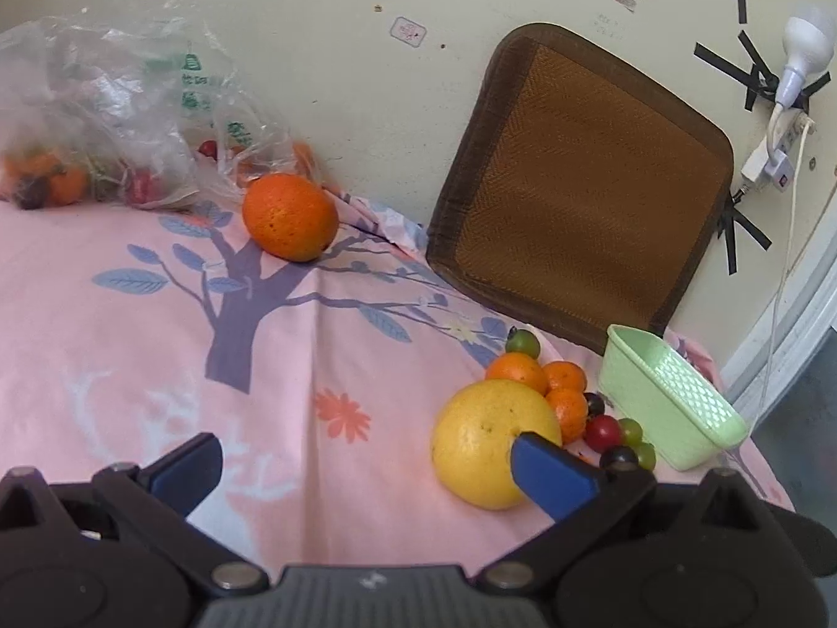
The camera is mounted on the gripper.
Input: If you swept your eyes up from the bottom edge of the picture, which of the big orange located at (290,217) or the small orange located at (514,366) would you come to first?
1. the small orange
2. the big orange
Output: 1
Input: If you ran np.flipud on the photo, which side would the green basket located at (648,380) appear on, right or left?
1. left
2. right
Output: 2
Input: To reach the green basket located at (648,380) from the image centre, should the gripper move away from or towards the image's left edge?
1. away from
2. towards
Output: 1
